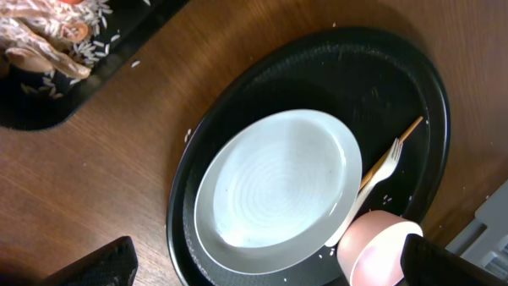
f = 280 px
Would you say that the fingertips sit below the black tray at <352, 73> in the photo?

yes

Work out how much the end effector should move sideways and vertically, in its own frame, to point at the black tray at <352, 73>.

right: 8.1 centimetres, up: 2.3 centimetres

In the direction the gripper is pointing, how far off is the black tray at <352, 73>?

21.1 centimetres

